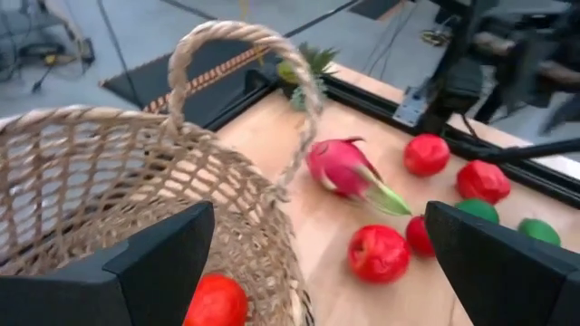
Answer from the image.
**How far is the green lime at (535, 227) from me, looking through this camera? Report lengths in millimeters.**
474

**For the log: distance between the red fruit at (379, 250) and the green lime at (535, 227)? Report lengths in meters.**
0.303

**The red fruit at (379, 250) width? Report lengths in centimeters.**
8.0

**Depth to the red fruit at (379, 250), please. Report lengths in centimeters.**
37.4

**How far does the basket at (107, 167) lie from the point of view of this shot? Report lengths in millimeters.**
345

